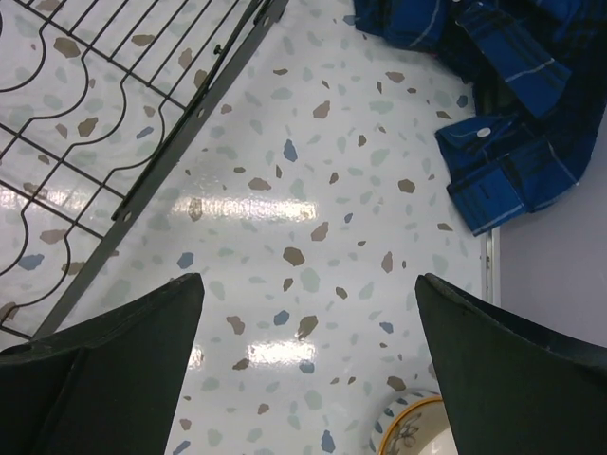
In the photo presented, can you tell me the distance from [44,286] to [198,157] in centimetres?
16.5

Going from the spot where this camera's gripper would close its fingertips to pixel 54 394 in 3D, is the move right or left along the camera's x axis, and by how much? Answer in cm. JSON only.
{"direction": "left", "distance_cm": 4.4}

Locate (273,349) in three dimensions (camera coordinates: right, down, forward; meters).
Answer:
(-0.034, 0.106, 0.339)

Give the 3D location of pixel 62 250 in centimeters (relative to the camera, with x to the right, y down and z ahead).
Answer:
(-20.6, 1.4, 30.6)

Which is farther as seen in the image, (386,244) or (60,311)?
(386,244)

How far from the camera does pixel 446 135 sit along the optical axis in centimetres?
37.9

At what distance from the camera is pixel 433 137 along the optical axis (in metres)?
0.390

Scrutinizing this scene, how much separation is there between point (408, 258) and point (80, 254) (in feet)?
0.977

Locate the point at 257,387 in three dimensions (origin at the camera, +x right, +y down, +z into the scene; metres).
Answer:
(-0.048, 0.138, 0.334)

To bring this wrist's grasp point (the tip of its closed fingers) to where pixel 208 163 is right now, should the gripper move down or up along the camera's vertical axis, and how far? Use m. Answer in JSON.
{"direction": "up", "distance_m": 0.081}

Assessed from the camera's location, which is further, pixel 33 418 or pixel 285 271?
pixel 285 271

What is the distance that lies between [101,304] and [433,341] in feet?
0.931

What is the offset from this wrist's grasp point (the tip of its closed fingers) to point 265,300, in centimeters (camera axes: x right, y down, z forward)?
(-4.0, 4.3, 19.1)

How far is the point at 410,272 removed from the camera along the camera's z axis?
1.228 feet

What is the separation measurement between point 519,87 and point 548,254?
0.174m

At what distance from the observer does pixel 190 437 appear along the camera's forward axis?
318mm

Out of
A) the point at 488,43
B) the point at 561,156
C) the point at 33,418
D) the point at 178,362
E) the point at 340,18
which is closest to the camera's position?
the point at 33,418

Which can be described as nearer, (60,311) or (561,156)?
(60,311)

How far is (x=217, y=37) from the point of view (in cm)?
34.5

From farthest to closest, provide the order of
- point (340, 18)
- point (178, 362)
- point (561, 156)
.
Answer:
point (340, 18), point (561, 156), point (178, 362)

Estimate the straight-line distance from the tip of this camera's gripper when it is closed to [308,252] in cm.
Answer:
20.3

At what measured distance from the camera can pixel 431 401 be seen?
31.3 centimetres

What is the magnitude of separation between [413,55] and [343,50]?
0.251 ft

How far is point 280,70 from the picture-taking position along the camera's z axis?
35.7 centimetres

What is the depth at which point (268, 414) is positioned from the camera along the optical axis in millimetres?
334

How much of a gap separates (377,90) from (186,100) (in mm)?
187

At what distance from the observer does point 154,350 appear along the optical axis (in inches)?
4.11
